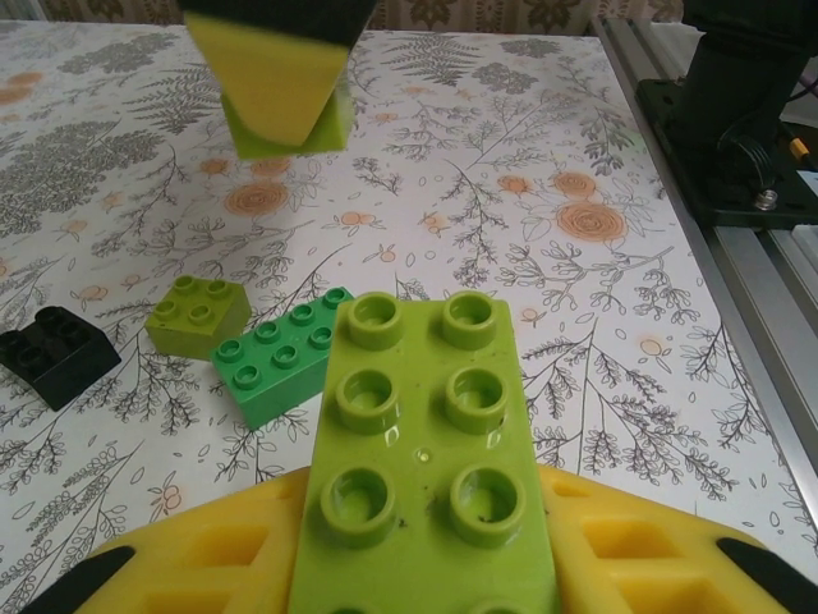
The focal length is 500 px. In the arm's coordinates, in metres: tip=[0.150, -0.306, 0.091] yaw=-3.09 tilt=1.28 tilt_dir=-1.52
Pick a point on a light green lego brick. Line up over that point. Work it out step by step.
Light green lego brick: pixel (424, 517)
Where the gripper would land: (422, 490)
Gap right in the picture ≈ 0.001 m
Gap up in the picture ≈ -0.017 m
Picture right, in the arm's axes = (cos(yaw), sin(yaw)) = (cos(-3.09), sin(-3.09)) = (-0.999, -0.052)
Picture up, in the arm's axes = (-sin(yaw), cos(yaw)) = (0.052, -0.999)
Move = gap right · picture right + gap up · picture up = 0.001 · (-0.999, -0.052) + (-0.017) · (0.052, -0.999) = (-0.002, 0.017) m
Target = tip + move = (0.150, -0.306) + (-0.002, 0.017) = (0.148, -0.289) m
Distance to move = √((-0.002)² + 0.017²) = 0.017 m
Already lined up (within 0.02 m)? 0.017 < 0.02, so yes
